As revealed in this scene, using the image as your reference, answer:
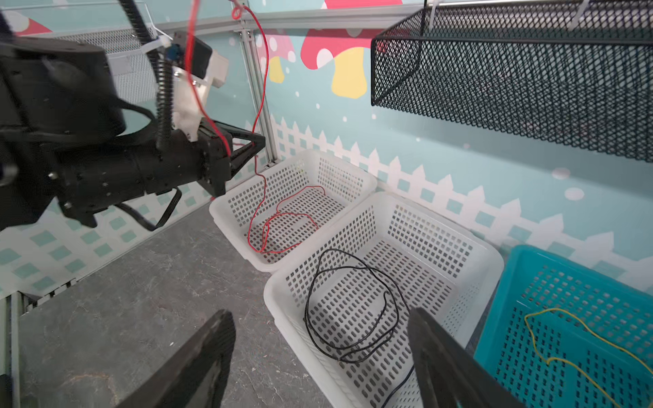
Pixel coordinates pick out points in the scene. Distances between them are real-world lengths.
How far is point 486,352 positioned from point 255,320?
375 millimetres

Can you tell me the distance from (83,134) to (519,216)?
2.081ft

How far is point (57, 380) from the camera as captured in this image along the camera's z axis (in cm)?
39.1

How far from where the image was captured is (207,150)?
0.806 ft

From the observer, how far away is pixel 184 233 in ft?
2.046

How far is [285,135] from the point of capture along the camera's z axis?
818 millimetres

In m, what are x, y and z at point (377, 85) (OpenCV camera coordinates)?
(0.080, -0.147, 0.322)

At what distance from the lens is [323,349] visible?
0.398 meters

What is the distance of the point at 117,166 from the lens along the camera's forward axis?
0.683 ft

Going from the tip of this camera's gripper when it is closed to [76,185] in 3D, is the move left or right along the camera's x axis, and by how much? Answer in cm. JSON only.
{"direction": "left", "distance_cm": 20.4}

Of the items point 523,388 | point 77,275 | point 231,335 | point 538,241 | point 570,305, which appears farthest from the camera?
point 77,275

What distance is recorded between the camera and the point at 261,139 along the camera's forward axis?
32.8 cm

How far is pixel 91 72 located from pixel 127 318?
1.584ft

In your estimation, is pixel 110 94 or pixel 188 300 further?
pixel 188 300

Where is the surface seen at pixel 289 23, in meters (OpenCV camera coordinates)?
(-0.075, -0.385, 0.543)

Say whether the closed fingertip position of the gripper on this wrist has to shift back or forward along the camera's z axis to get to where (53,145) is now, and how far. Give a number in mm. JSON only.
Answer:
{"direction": "forward", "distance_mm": 82}

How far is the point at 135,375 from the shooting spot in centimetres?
39.0

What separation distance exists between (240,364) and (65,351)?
336 millimetres

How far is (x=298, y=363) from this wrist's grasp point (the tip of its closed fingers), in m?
0.365

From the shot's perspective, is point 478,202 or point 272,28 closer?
point 478,202

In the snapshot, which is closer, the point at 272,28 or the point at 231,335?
the point at 231,335

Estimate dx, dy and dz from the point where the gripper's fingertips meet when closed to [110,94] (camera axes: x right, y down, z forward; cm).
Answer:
(-17.1, -12.8, 8.9)

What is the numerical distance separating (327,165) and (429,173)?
27.8 centimetres

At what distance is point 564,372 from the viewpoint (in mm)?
359

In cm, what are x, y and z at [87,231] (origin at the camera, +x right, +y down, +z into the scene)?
(-58.7, 8.0, 57.5)

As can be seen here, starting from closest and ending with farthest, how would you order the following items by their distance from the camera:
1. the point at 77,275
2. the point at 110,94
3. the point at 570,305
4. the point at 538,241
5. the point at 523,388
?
the point at 110,94 < the point at 523,388 < the point at 570,305 < the point at 538,241 < the point at 77,275

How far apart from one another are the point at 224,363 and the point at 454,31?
0.466 m
